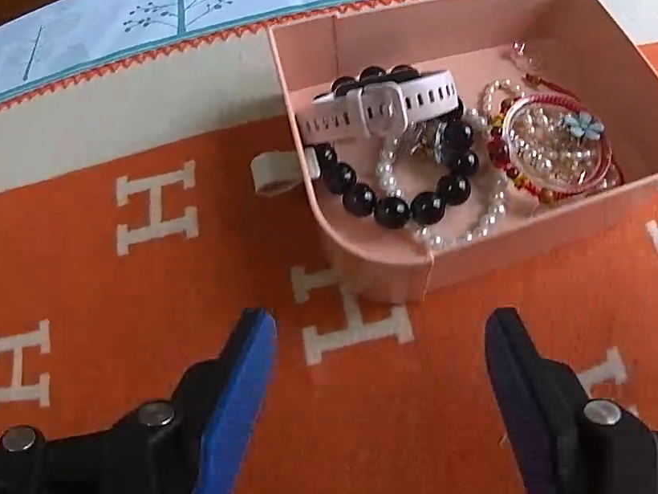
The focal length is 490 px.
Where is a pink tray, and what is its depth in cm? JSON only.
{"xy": [464, 34], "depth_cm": 26.4}
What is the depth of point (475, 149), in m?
0.237
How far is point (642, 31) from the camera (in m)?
0.295
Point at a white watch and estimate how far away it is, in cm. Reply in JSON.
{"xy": [383, 107], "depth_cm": 18.8}
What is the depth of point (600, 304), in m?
0.204
